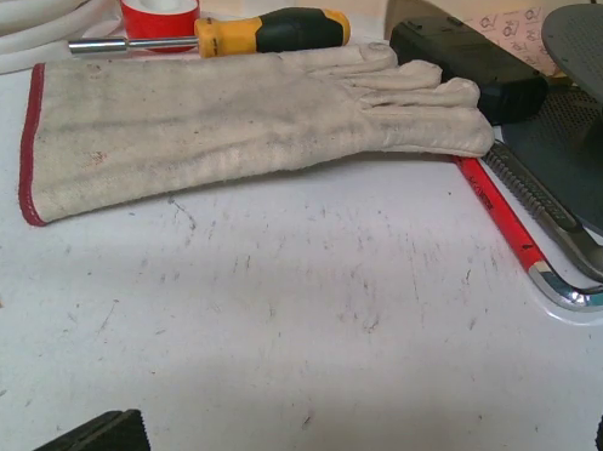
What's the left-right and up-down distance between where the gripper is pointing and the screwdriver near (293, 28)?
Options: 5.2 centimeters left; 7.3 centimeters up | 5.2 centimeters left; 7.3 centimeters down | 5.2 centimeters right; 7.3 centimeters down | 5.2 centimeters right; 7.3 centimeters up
5.2 centimeters left; 7.3 centimeters up
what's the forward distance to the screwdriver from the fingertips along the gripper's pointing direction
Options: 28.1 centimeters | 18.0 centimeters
28.1 centimeters
